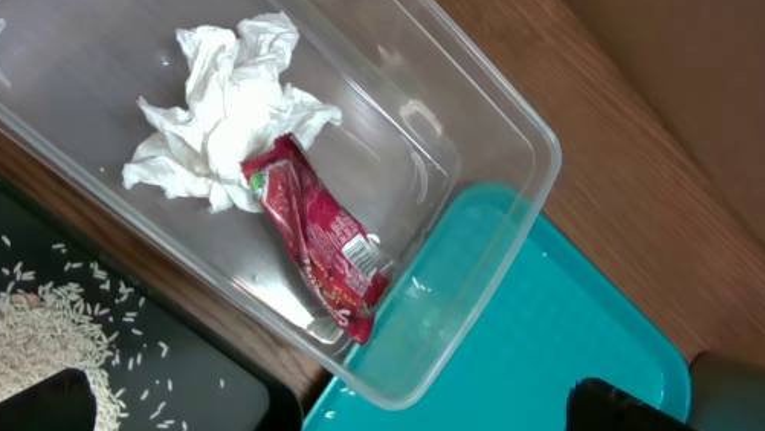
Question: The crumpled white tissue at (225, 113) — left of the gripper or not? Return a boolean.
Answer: True

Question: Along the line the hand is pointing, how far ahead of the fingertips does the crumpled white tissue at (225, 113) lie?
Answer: 20.1 cm more.

